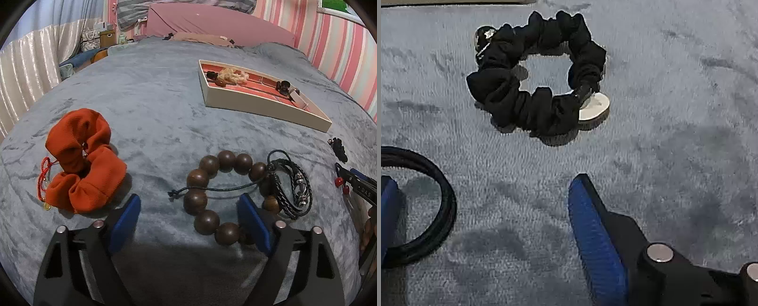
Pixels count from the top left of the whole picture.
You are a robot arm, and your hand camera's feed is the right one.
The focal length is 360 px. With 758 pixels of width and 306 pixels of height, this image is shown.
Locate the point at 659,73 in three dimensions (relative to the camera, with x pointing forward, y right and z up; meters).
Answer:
(0.180, 0.048, 0.039)

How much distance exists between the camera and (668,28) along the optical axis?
0.205 metres

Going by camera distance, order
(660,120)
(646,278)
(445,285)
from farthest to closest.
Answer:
(660,120), (445,285), (646,278)

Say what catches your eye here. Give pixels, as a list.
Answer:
- black fabric scrunchie (538, 85)

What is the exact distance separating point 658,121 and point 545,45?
0.066 m

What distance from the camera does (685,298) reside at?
7.0 centimetres

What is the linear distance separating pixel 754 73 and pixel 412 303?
0.207 m

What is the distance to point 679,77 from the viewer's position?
0.180 meters

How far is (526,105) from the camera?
0.463 ft

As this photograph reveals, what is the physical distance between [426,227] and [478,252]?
2.0 cm

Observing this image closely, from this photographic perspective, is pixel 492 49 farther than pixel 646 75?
No

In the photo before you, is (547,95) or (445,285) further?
(547,95)

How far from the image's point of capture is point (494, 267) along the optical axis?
0.114 m

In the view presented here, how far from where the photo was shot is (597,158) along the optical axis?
5.73 inches

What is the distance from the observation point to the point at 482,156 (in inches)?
5.35

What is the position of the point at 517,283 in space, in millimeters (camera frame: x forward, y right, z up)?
(113, -15, -43)

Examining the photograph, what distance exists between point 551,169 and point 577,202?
30 mm

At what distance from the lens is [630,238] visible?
91 millimetres
